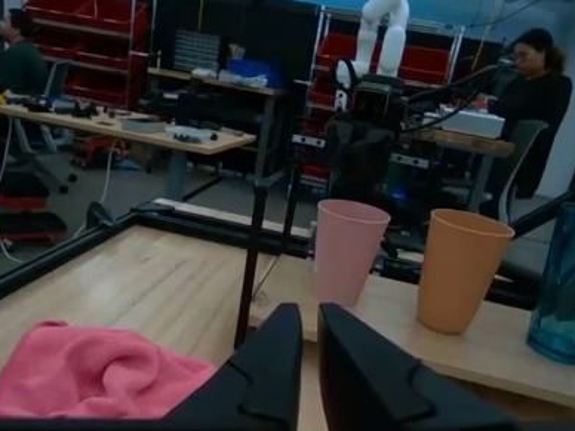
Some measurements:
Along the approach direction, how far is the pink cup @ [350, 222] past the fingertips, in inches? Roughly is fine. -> 15in
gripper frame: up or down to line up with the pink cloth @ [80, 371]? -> down
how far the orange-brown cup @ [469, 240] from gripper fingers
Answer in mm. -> 414mm
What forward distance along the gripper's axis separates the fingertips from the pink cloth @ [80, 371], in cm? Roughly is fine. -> 24cm
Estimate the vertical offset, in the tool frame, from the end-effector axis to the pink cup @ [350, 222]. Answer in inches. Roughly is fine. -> down 4in
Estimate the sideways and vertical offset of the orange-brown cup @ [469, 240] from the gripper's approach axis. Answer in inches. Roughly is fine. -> right 7in, down 4in
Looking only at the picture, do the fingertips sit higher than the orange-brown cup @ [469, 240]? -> no
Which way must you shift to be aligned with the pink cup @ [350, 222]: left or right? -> right
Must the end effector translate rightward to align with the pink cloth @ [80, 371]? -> no
